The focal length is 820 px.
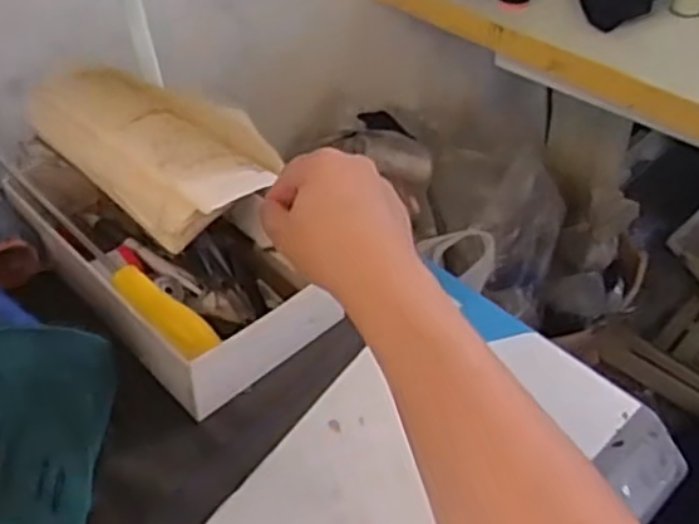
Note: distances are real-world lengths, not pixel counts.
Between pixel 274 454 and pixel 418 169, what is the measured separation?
62.3cm

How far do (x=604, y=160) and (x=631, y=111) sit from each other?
346mm

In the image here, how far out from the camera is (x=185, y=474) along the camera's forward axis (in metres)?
0.50

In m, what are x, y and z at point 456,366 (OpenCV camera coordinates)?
(0.049, 0.048, 0.383)

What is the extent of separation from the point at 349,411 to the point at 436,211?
0.65m

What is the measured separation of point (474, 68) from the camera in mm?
1341

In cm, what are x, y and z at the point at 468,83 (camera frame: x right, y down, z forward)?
(20.0, -30.0, 135.7)

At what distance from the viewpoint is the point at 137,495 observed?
1.598ft

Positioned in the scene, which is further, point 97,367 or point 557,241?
point 557,241

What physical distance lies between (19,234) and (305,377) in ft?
0.77

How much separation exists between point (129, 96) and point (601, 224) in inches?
30.16

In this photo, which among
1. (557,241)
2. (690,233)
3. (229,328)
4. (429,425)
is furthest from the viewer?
(690,233)

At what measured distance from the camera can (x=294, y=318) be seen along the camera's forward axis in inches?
21.45

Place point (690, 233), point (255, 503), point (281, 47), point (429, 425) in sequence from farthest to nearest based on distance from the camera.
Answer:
point (690, 233), point (281, 47), point (255, 503), point (429, 425)

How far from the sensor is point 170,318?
20.93 inches

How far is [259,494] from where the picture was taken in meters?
0.49

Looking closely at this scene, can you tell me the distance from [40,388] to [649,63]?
0.72 m

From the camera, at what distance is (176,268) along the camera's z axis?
60.1cm

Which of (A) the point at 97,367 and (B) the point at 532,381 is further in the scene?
(B) the point at 532,381

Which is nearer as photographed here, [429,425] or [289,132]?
[429,425]

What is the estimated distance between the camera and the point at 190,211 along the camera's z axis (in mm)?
558

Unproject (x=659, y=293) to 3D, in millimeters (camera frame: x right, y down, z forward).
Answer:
(592, 59, 1575)

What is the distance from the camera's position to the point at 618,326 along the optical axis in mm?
1428
